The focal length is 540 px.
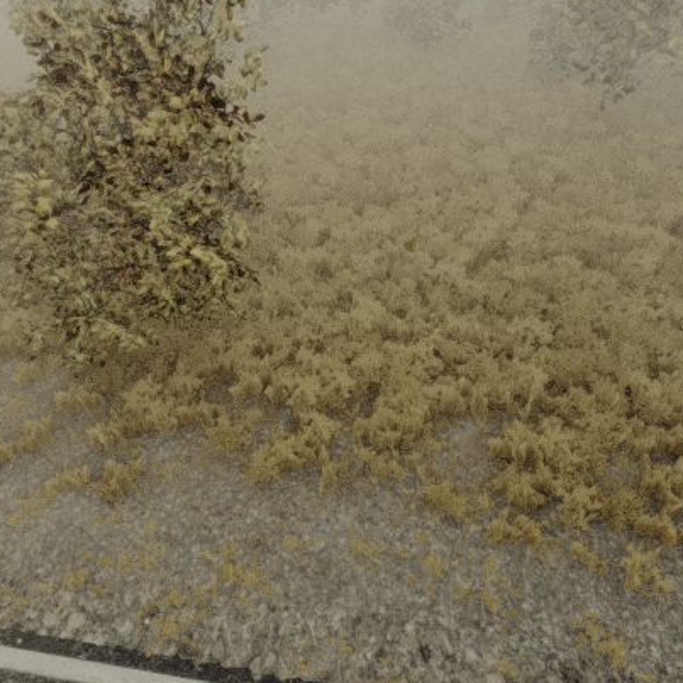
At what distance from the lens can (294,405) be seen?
24.5 ft

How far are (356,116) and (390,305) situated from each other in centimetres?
792

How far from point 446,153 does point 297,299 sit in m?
6.04

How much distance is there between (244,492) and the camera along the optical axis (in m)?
6.61

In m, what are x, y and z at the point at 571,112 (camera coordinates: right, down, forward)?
(6.86, -6.90, 16.11)

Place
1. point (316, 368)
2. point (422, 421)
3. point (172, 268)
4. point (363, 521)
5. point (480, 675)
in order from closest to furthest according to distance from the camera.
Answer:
1. point (172, 268)
2. point (480, 675)
3. point (363, 521)
4. point (422, 421)
5. point (316, 368)

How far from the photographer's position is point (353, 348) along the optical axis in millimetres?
8330

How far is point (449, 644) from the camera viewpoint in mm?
5633

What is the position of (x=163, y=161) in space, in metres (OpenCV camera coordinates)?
(-1.54, -1.56, 4.43)

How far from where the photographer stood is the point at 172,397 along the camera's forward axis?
23.3 ft

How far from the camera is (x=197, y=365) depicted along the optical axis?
7689 mm

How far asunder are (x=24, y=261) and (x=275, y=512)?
388 centimetres

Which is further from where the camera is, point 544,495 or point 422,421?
point 422,421

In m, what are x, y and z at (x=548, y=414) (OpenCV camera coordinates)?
(2.82, 0.95, 7.91)

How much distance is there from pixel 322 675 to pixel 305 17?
25.8 metres

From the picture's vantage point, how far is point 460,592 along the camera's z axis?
599 cm

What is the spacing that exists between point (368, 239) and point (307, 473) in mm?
5613

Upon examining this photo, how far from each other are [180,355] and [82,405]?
4.91 ft

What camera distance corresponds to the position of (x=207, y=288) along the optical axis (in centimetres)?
635

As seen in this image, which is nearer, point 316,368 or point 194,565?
point 194,565

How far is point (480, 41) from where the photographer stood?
21070 mm

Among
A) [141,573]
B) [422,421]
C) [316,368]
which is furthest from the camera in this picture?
[316,368]

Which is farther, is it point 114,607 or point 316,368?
point 316,368
